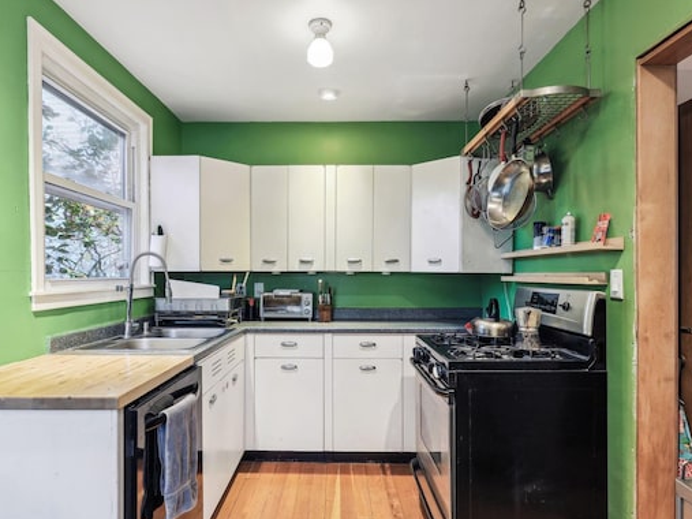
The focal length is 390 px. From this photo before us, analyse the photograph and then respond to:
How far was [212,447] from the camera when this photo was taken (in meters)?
1.92

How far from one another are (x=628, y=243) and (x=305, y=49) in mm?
1814

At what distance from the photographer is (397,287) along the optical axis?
127 inches

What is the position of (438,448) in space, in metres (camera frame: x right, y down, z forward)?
(0.42, 0.86, 1.78)

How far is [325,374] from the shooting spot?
2.59 meters

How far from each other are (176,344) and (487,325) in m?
1.68

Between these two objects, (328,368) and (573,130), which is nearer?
(573,130)

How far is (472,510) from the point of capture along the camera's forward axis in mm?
1593

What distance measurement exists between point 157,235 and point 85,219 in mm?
511

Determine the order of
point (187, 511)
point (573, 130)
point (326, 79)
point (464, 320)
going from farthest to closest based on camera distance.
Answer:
point (464, 320) → point (326, 79) → point (573, 130) → point (187, 511)

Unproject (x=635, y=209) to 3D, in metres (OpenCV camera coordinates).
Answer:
(1.14, -0.19, 1.62)

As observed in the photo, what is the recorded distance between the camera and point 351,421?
2588mm

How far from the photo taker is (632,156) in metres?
1.64

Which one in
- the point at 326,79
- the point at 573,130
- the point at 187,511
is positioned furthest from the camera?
the point at 326,79

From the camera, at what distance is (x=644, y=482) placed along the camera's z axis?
5.14ft

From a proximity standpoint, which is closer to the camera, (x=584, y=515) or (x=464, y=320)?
(x=584, y=515)

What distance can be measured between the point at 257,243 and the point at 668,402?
2422 millimetres

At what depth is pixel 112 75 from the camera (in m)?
2.19

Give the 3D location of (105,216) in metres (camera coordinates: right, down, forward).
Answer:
(-1.44, -0.26, 2.28)

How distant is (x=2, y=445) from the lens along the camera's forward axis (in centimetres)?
104

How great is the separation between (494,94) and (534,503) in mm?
2463

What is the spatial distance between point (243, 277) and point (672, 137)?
8.75 ft

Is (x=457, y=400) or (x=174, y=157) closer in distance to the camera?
(x=457, y=400)
